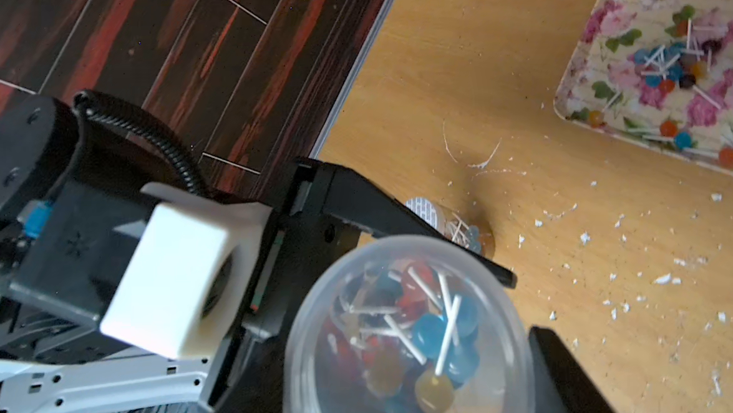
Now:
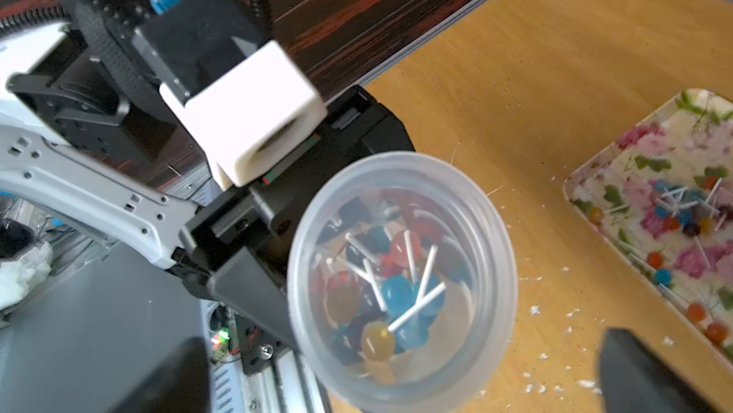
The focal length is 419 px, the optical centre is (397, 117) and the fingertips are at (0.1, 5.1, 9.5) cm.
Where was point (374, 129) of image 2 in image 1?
[329, 194]
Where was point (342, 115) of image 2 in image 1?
[296, 194]
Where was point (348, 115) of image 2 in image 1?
[302, 192]
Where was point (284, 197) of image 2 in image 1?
[279, 312]
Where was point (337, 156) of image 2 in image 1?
[310, 240]
